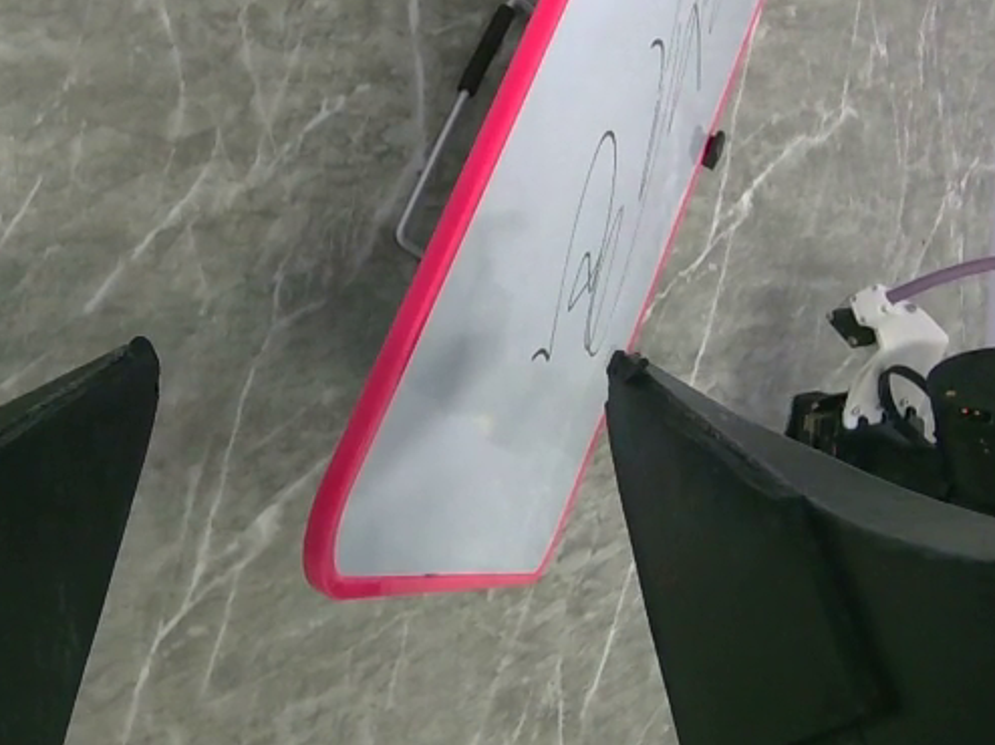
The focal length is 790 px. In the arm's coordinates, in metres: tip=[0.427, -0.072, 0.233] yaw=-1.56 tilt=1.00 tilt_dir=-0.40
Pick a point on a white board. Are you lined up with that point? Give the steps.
White board: pixel (460, 460)
Where the gripper would land if lowered straight down: (129, 312)
Error right in the picture ≈ 0.062 m
Error up in the picture ≈ -0.037 m
Picture right, in the arm's axes = (cos(yaw), sin(yaw)) = (cos(-1.56), sin(-1.56)) = (0.011, -1.000)
Picture up, in the arm's axes = (-sin(yaw), cos(yaw)) = (1.000, 0.011)
Move = error right × picture right + error up × picture up = 0.062 × (0.011, -1.000) + (-0.037) × (1.000, 0.011) = (-0.036, -0.062) m
Target = tip + move = (0.427, -0.072) + (-0.036, -0.062) = (0.391, -0.134) m
Length of the move = √((-0.036)² + (-0.062)²) = 0.072 m
Lined up (within 0.02 m)? 0.072 ≥ 0.02, so no
